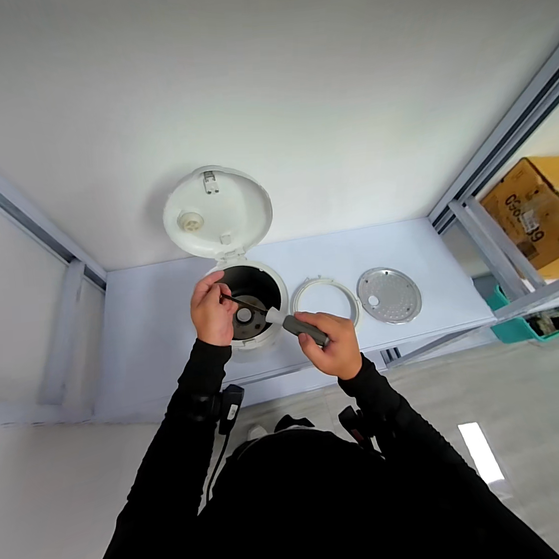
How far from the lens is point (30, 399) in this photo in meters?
0.52

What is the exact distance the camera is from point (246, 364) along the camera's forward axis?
0.65 m

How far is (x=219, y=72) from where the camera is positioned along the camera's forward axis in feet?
2.24

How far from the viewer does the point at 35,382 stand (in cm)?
53.4

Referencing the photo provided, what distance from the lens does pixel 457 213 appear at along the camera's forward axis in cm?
86.7

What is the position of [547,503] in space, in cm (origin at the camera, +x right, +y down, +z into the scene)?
(140.0, 117.0, 132.1)

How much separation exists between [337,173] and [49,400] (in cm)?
97.8

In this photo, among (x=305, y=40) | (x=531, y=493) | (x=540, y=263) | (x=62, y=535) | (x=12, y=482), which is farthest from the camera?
(x=531, y=493)

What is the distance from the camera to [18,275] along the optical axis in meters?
0.53

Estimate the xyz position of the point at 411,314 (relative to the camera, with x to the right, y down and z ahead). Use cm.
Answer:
(37.9, 10.1, 73.0)

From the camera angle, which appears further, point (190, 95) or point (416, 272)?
point (416, 272)

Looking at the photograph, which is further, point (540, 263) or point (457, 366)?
point (457, 366)

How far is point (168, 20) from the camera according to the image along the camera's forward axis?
585mm

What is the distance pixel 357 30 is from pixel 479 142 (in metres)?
0.44

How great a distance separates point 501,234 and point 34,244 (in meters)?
1.25

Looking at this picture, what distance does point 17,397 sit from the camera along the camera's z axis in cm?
49.0

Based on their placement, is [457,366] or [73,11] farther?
[457,366]

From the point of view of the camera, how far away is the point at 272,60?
2.250 ft

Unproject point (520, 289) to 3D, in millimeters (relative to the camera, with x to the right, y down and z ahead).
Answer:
(664, 28, 697)

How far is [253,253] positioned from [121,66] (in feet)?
1.99

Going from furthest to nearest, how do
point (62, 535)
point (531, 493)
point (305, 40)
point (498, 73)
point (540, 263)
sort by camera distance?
point (531, 493), point (540, 263), point (305, 40), point (498, 73), point (62, 535)

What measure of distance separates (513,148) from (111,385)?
1.25 m

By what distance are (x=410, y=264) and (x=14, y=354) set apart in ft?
3.75
